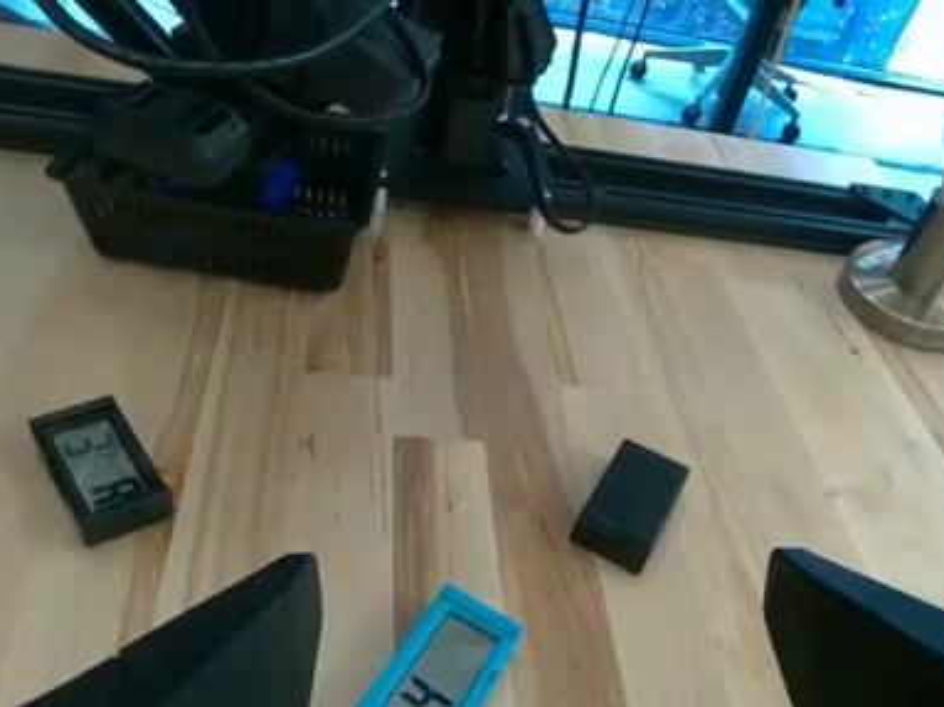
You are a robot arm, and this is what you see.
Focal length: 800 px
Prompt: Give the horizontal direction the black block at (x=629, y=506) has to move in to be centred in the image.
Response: left

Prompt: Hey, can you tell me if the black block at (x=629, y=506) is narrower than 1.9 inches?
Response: yes

